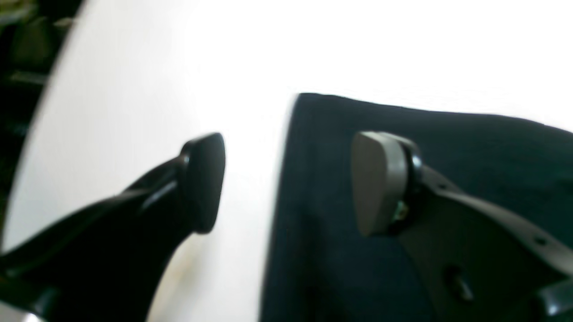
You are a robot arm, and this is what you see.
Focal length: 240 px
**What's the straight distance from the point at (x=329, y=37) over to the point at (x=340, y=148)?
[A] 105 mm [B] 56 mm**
[A]

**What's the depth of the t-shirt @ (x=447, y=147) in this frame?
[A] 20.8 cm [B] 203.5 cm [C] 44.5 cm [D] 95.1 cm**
[A]

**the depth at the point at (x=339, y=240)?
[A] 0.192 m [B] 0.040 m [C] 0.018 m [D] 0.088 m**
[A]

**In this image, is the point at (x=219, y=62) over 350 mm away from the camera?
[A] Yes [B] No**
[B]

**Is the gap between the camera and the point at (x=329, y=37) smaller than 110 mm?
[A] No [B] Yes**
[A]

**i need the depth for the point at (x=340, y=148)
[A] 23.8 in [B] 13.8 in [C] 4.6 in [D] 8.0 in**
[D]

